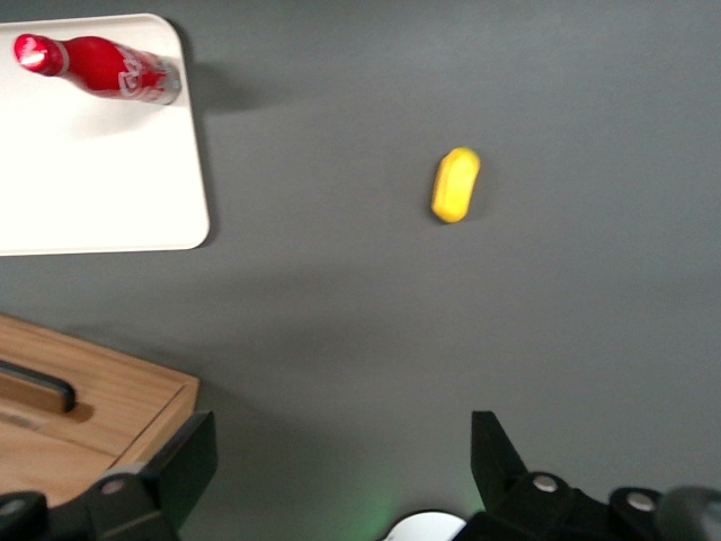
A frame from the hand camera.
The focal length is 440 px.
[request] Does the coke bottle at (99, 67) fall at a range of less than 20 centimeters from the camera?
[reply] No.
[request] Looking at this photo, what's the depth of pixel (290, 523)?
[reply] About 69.1 centimeters.
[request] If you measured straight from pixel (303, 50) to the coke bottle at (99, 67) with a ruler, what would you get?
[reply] About 20.6 centimeters.
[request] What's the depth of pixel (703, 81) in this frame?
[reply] About 47.1 centimeters.
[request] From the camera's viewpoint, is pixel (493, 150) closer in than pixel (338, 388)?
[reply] Yes.
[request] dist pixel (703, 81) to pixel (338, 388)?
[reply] About 56.9 centimeters.
